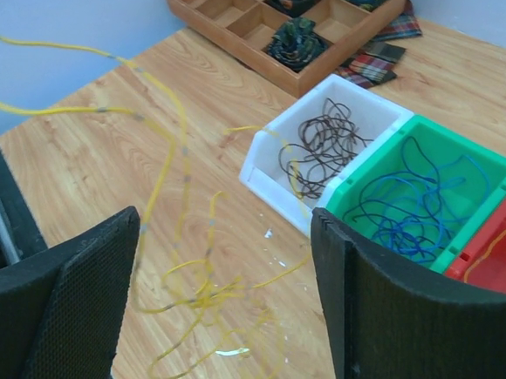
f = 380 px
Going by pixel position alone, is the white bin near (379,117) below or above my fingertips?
above
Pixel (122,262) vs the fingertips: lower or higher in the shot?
lower
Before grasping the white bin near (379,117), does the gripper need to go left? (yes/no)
no
